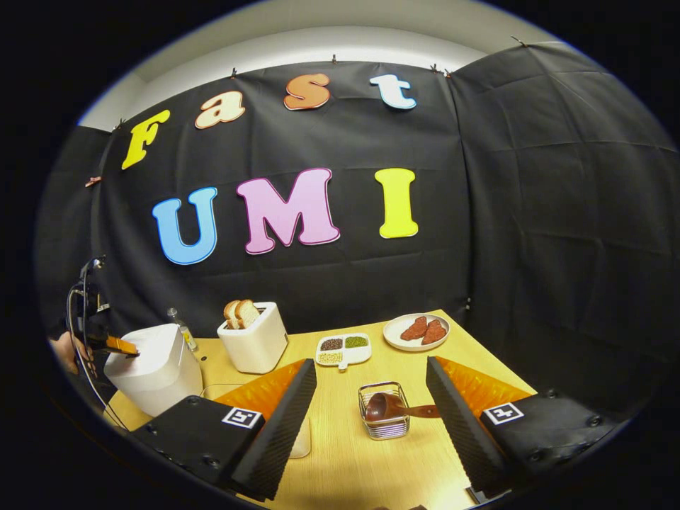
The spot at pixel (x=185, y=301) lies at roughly 0.789 m from the camera.
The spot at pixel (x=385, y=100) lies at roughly 0.830 m from the camera.
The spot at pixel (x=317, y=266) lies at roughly 0.858 m from the camera.
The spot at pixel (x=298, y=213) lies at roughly 0.831 m from the camera.
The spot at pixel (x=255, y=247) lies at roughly 0.828 m from the camera.
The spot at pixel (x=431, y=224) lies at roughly 0.892 m from the camera.
